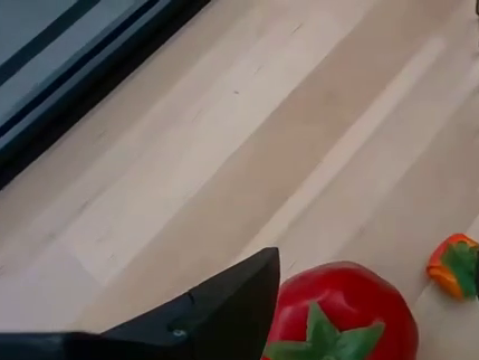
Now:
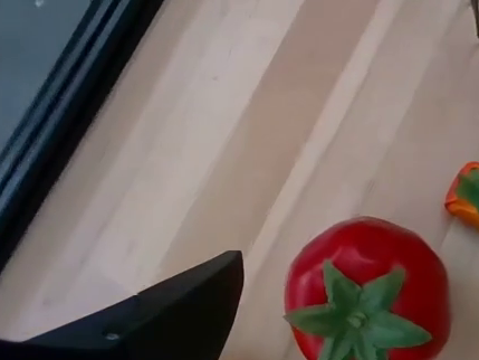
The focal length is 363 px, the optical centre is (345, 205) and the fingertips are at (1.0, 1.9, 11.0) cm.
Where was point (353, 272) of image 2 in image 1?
[336, 317]
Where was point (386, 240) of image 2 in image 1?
[372, 293]
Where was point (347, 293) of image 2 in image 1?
[326, 336]
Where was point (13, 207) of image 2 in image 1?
out of view
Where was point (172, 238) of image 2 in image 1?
[153, 235]
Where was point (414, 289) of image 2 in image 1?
[388, 344]
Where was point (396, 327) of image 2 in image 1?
out of view
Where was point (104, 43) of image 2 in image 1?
[136, 30]
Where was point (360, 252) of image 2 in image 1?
[345, 299]
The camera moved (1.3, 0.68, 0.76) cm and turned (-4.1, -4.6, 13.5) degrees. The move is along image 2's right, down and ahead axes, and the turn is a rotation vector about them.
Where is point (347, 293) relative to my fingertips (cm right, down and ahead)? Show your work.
Same point in image 1: (326, 336)
Lens distortion: small
Without the rotation = (326, 336) rotated by (4.1, 4.6, -13.5) degrees = (382, 305)
Shift in x = 382 − 347 = 35 px
Pixels from centre = 382 − 345 = 37 px
Depth = (focal length × move right − pixels from centre × move ahead) / shift = (363 × 1.3 − 37 × 0.76) / 35 = (471.9 − 28.12) / 35 = 443.78 / 35 = 12.7 cm
Right of the camera = (x − centre x) × depth / focal length = (347 − 345) × 12.7 / 363 = 0.1 cm
Down from the camera = (y − centre y) × depth / focal length = (293 − 205) × 12.7 / 363 = 3.1 cm
Offset = (right, down, depth) − fingertips = (0.1, 3.1, 12.7) − (1.0, 1.9, 11.0) = (-0.9, 1.2, 1.7) cm
Between the fingers? maybe
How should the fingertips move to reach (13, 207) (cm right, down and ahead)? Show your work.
Same point in image 1: out of view, so can't triangulate
Depth by eye ≈ 23.2 cm
Right of the camera ≈ -21.5 cm
Down from the camera ≈ 0.1 cm
Offset = (right, down, depth) − fingertips = (-21.5, 0.1, 23.2) − (1.0, 1.9, 11.0) = (-22.5, -1.8, 12.2) cm
Between the fingers? no
